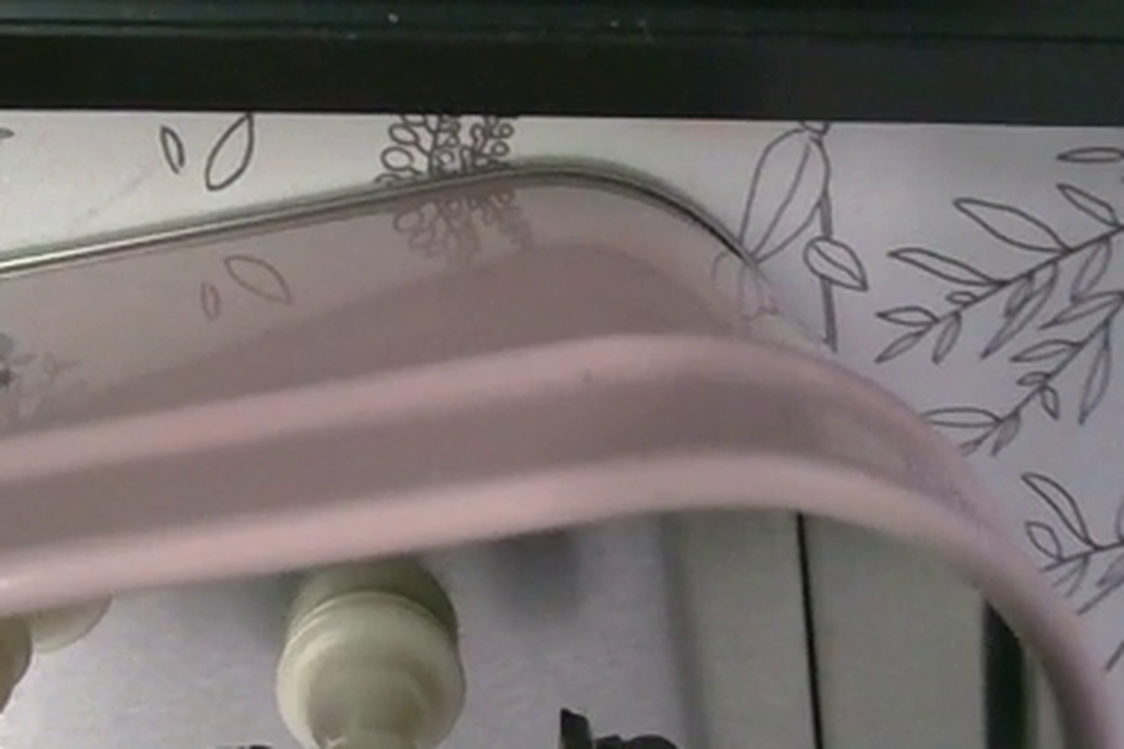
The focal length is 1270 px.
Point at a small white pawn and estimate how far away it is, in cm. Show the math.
Location: (367, 664)
Edge pixels: (290, 730), (457, 711)
Size in pixels = sqrt((457 - 290)^2 + (730 - 711)^2) = 168 px
Physical size ≈ 1.4 cm
Distance = focal length * physical size / size in pixels = 1270 * 1.4 / 168 = 10.6 cm
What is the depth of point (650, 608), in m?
0.113
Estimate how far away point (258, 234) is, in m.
0.099
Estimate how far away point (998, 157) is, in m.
0.103
